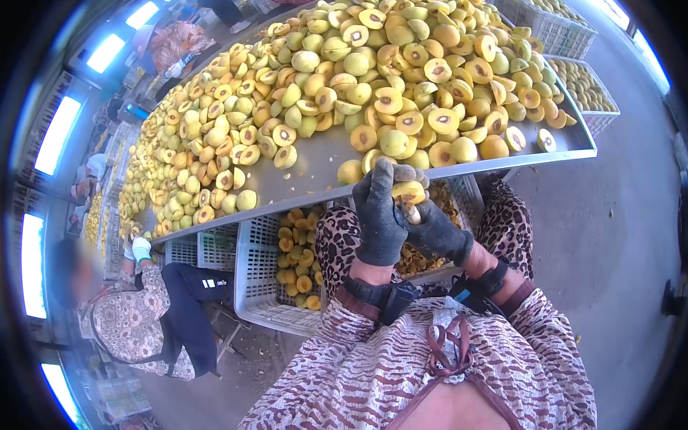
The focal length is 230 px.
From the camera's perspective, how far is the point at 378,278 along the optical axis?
0.988ft

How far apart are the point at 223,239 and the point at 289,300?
0.433m

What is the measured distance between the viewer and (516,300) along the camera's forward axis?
237 millimetres

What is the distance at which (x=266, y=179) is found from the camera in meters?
0.619

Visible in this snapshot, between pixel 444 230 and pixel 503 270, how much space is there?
0.114 meters

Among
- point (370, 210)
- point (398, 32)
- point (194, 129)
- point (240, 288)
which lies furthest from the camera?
point (240, 288)

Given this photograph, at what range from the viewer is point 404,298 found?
0.934ft

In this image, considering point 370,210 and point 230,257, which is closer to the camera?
point 370,210

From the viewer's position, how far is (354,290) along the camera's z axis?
11.90 inches

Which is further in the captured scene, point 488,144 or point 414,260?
point 414,260

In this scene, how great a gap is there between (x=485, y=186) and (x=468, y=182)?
7.9 cm

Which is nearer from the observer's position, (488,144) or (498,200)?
(488,144)

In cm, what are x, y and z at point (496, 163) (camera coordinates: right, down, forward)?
(30.7, -10.8, 37.0)

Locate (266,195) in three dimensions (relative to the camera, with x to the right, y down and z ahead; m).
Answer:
(-0.222, -0.055, 0.613)

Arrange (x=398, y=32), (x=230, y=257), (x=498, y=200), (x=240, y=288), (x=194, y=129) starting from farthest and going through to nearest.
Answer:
1. (x=230, y=257)
2. (x=240, y=288)
3. (x=194, y=129)
4. (x=498, y=200)
5. (x=398, y=32)

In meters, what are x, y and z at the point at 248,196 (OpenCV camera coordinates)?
(-0.258, -0.050, 0.572)

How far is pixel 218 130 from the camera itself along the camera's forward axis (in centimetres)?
57.4

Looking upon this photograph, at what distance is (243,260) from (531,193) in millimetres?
1158

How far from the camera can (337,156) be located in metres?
0.536

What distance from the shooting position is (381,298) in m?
0.305

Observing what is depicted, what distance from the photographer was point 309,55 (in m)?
0.465

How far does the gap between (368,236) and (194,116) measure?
71.5cm

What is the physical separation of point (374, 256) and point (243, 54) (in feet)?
2.577
